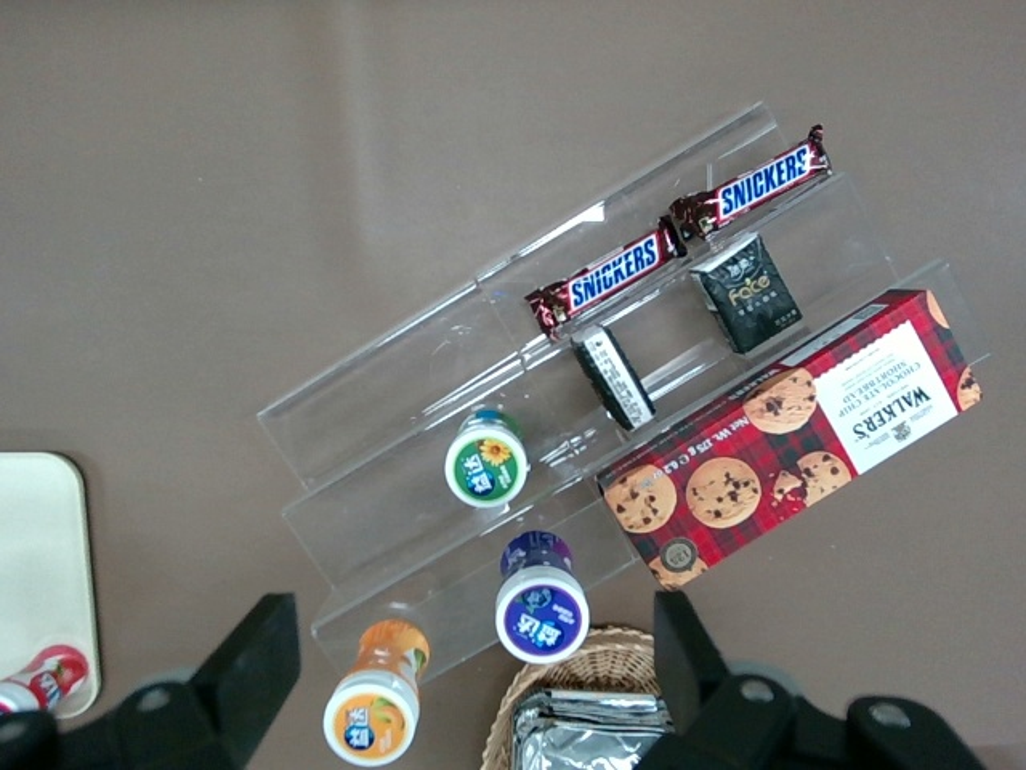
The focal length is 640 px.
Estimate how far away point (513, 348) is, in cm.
57.7
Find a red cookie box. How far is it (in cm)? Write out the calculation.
Pixel: (794, 435)
Edges: (755, 376), (828, 495)
Size in the image = sqrt((828 - 755)**2 + (495 - 376)**2) = 140 px
Real size ~ 8.8 cm
Depth = focal length * real size / size in the image = 640 * 8.8 / 140 = 40.2 cm
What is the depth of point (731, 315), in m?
0.454
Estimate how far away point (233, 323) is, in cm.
56.4
